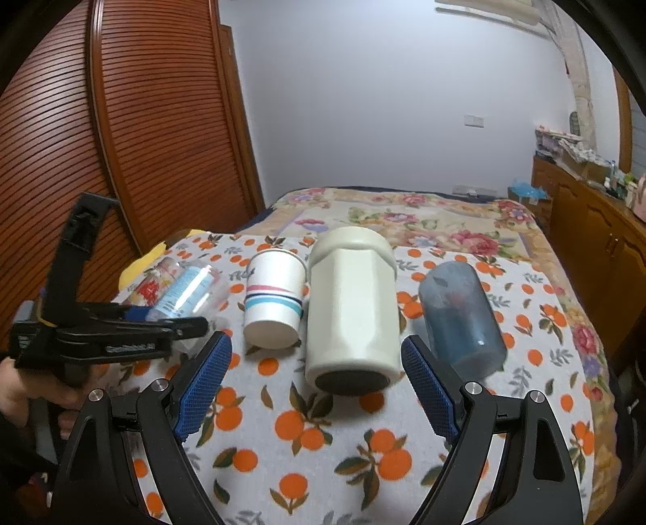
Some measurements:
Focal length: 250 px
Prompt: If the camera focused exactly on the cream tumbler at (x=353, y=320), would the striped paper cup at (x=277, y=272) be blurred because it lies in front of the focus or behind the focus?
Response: behind the focus

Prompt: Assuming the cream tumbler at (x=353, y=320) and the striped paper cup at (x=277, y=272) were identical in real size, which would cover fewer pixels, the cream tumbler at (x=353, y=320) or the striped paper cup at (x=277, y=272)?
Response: the striped paper cup

